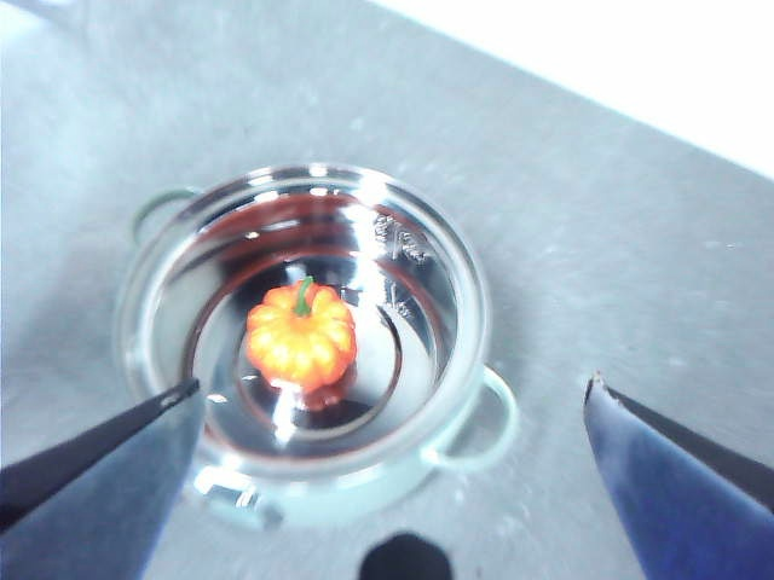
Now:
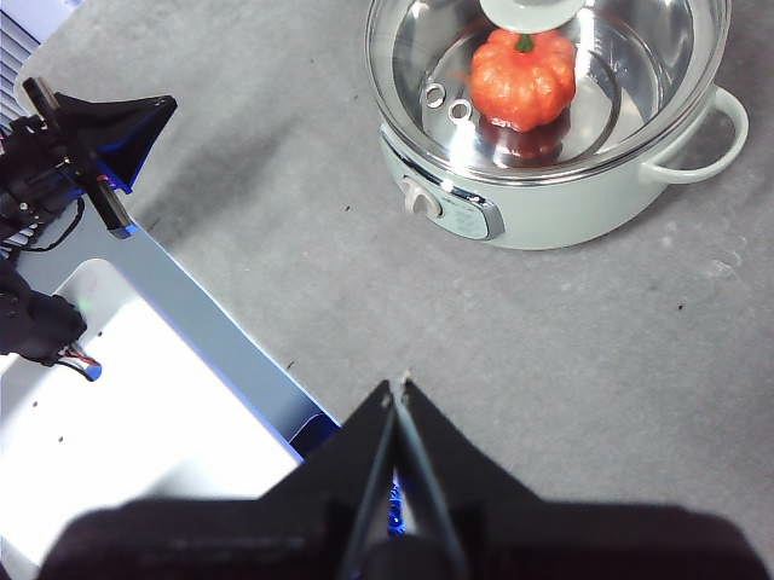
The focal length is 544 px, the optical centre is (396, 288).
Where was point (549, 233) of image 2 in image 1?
[337, 515]
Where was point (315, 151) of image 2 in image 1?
[62, 396]
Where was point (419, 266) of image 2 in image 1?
[189, 546]
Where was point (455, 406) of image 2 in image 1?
out of view
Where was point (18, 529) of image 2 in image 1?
out of view
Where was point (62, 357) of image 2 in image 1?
out of view
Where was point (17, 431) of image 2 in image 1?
out of view
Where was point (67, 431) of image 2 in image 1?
out of view
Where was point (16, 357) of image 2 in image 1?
out of view
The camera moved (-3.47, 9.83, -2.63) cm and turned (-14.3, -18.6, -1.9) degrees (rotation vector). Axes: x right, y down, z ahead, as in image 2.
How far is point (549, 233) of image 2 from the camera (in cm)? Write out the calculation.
In image 1: (337, 515)
Lens distortion: small
With the camera's turn undone = (337, 515) rotated by (14.3, 18.6, 1.9) degrees = (510, 370)
Disparity in y = 370 - 233 = 137 px
Pixels from centre = 370 - 288 = 82 px
Depth = (focal length * move down - pixels from centre * move ahead) / disparity = (544 * 9.83 - 82 * (-2.63)) / 137 = (5347.52 - (-215.66)) / 137 = 5563.18 / 137 = 40.6 cm
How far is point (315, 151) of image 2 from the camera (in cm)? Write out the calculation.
In image 1: (62, 396)
Lens distortion: small
With the camera's turn undone = (62, 396) rotated by (14.3, 18.6, 1.9) degrees = (274, 246)
Disparity in y = 246 - 151 = 95 px
Pixels from centre = 246 - 288 = -42 px
Depth = (focal length * move down - pixels from centre * move ahead) / disparity = (544 * 9.83 - (-42) * (-2.63)) / 95 = (5347.52 - 110.46) / 95 = 5237.06 / 95 = 55.1 cm
